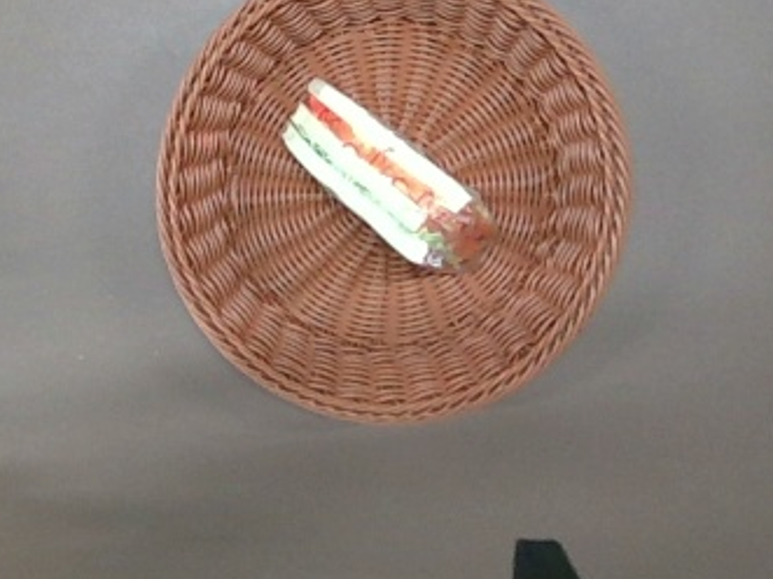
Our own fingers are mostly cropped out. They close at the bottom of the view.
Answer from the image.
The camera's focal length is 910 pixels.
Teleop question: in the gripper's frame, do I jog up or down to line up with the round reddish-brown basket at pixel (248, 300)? Down
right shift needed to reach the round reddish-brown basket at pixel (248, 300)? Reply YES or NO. NO
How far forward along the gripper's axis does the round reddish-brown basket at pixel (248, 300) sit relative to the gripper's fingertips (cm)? 44.3cm
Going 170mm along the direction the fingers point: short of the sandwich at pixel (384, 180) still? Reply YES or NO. YES
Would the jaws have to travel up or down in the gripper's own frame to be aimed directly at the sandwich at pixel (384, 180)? Up
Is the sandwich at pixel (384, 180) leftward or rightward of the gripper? Right
